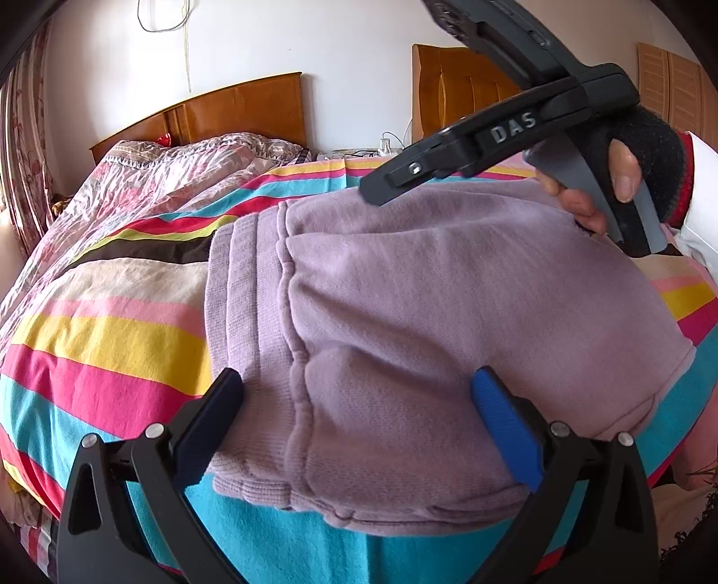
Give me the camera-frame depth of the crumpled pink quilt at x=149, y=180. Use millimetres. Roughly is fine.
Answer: Approximately 978 mm.
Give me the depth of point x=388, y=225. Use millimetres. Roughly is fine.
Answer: Approximately 166 mm.
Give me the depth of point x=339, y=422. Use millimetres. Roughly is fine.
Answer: Approximately 88 mm.
